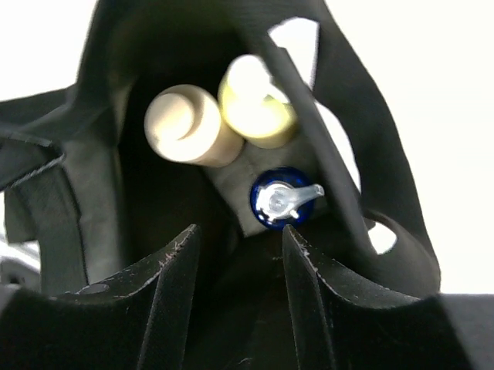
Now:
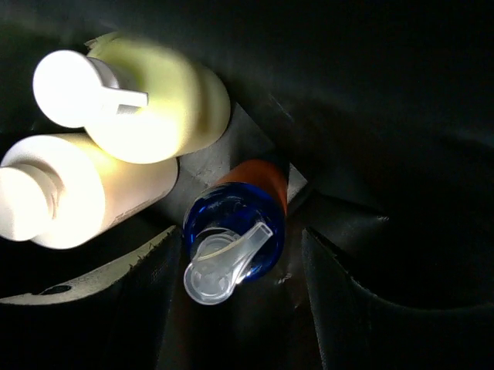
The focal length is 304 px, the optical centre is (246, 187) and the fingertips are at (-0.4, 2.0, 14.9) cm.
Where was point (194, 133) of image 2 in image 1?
[283, 132]
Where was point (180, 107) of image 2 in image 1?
[287, 115]
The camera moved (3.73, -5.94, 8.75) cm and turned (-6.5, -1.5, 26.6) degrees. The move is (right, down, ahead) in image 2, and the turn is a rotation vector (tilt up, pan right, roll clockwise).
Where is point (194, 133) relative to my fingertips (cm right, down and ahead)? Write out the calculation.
Same point in image 1: (283, 132)
Lens distortion: small
Without the rotation = (283, 132) rotated by (6.5, 1.5, -26.6) degrees = (254, 83)
Disparity in x = 254 - 194 = 60 px
Pixels from centre = 254 - 246 = 8 px
Depth = (focal length * move right - pixels from centre * move ahead) / disparity = (304 * 3.73 - 8 * 8.75) / 60 = (1133.92 - 70) / 60 = 1063.92 / 60 = 17.7 cm
Right of the camera = (x - centre x) * depth / focal length = (194 - 246) * 17.7 / 304 = -3.0 cm
Down from the camera = (y - centre y) * depth / focal length = (133 - 187) * 17.7 / 304 = -3.1 cm
Offset = (right, down, depth) - fingertips = (-3.0, -3.1, 17.7) - (-0.4, 2.0, 14.9) = (-2.6, -5.1, 2.8) cm
Would the fingertips close on that exact spot? no
